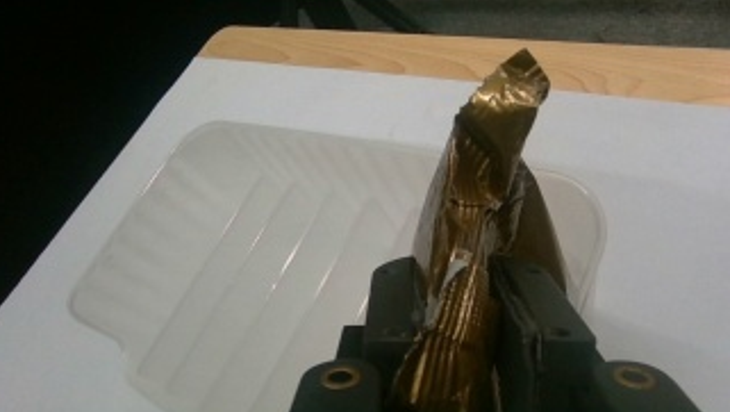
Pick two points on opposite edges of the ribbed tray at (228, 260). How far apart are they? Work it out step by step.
Actual size ≈ 15.7 cm
Edge pixels: (150, 396), (339, 137)
Size in the image = √((339 − 150)² + (396 − 137)²) = 321 px
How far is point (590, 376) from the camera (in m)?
0.074
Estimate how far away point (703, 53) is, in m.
0.304
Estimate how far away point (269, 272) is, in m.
0.263
